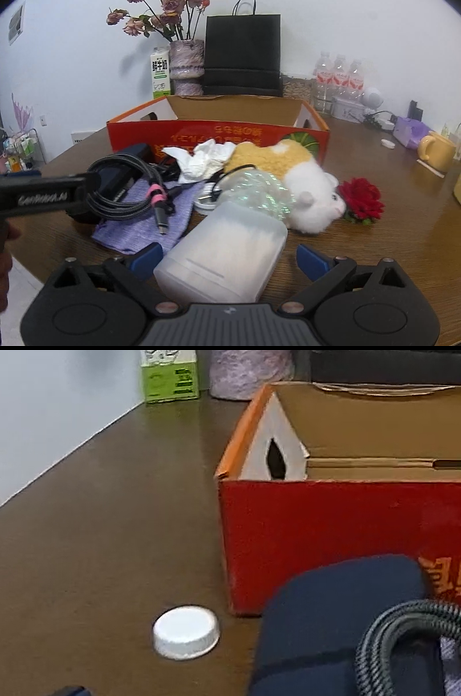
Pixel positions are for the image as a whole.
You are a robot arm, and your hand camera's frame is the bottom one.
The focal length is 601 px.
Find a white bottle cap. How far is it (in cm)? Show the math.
Position in the image: (187, 634)
Opposite edges: (152, 633), (220, 633)
Apparent size = 220 - 152 = 68 px
Real size ~ 3.2 cm
Depth = focal length * real size / apparent size = 601 * 3.2 / 68 = 28.3 cm
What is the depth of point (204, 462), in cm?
52.7
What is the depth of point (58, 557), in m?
0.368
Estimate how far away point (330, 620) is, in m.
0.221
